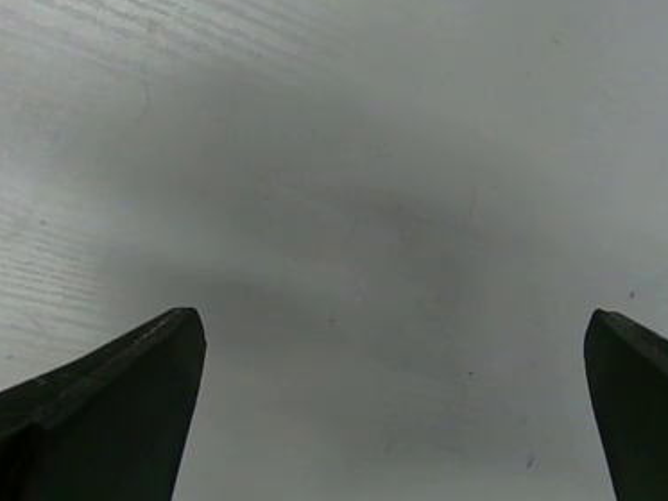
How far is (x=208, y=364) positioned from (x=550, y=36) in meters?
0.141

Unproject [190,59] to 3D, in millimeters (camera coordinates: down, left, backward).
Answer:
(-51, 38, -190)

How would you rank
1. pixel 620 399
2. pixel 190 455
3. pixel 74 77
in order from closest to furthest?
pixel 620 399 < pixel 74 77 < pixel 190 455

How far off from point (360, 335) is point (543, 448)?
81 millimetres

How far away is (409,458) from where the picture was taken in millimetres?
232

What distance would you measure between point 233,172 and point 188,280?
0.109 ft

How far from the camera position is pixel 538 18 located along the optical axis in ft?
0.672

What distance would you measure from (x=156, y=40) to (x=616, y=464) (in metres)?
0.149

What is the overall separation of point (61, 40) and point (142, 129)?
0.096ft

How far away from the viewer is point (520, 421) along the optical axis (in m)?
0.238

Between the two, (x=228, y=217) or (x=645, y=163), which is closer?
(x=228, y=217)

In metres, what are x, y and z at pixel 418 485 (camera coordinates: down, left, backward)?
(0.078, -0.028, -0.236)

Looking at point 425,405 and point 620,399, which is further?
point 425,405

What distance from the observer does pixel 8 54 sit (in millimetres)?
182

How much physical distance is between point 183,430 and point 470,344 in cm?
11.2

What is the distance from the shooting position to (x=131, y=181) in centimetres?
19.5

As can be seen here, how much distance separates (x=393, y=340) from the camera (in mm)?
221

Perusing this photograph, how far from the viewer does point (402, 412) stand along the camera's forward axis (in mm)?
228

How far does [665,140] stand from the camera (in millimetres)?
223

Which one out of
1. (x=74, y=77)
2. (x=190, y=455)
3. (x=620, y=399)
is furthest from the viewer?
(x=190, y=455)

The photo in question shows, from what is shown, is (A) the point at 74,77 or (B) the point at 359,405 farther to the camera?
(B) the point at 359,405

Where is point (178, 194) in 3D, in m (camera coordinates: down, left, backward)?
(-0.016, 0.043, -0.198)

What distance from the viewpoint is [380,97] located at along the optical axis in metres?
0.202
